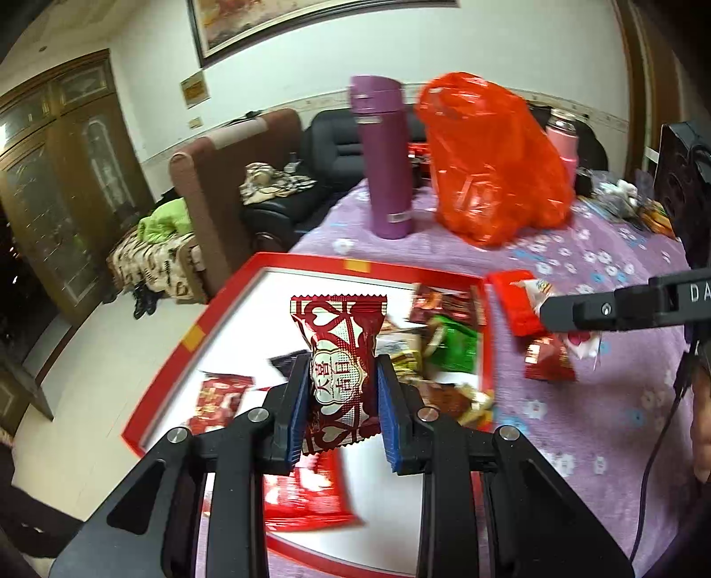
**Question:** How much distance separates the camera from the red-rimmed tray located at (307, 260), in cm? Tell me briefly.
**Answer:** Around 30.8cm.

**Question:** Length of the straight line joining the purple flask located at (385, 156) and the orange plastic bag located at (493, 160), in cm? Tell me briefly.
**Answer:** Roughly 14.6cm.

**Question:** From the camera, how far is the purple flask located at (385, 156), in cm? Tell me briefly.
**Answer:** The purple flask located at (385, 156) sits about 30.2cm away.

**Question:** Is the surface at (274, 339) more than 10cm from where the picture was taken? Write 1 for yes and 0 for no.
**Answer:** 1

